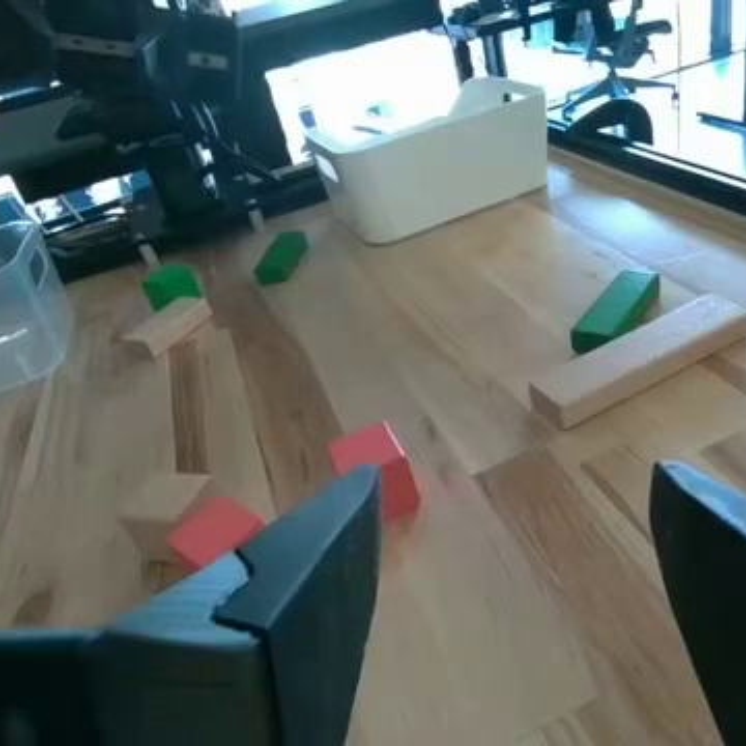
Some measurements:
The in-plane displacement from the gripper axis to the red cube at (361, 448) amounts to 5.5 cm left and 7.8 cm down.
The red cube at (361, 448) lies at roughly 29.4 cm from the camera.
